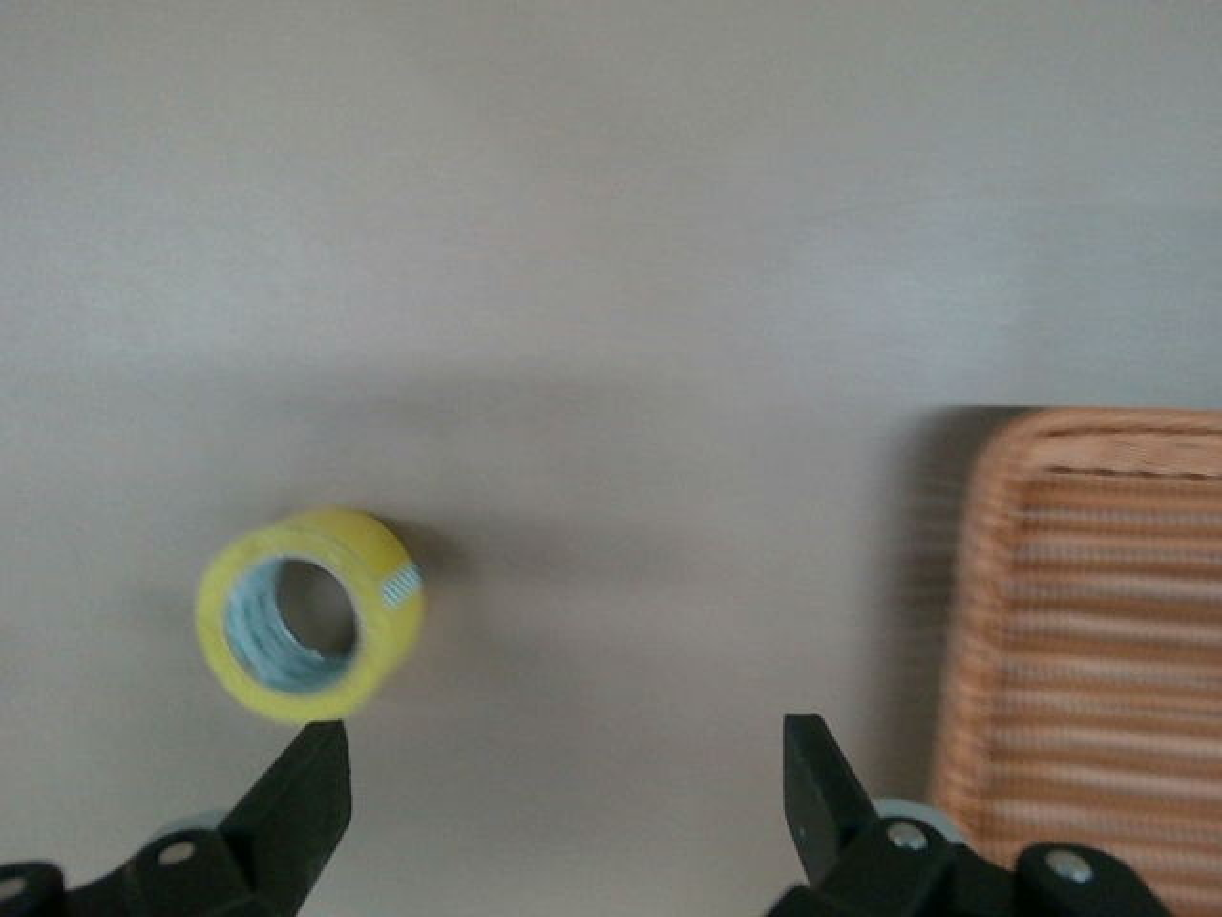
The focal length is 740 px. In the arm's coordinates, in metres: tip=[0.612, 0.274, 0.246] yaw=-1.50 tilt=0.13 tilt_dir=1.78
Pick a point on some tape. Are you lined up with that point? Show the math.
Tape: at (294, 682)
Going straight down, the gripper lands at: (648, 512)
Gap right in the picture ~ -0.192 m
Gap up in the picture ~ -0.091 m
Picture right, in the arm's axes = (cos(yaw), sin(yaw)) = (cos(-1.50), sin(-1.50)) = (0.071, -0.997)
Picture up, in the arm's axes = (-sin(yaw), cos(yaw)) = (0.997, 0.071)
Move = gap right * picture right + gap up * picture up = -0.192 * (0.071, -0.997) + (-0.091) * (0.997, 0.071) = (-0.104, 0.185) m
New position = tip + move = (0.612, 0.274) + (-0.104, 0.185) = (0.508, 0.459) m
Distance to move = sqrt((-0.104)**2 + 0.185**2) = 0.212 m
Lined up (within 0.02 m)? 0.212 >= 0.02, so no
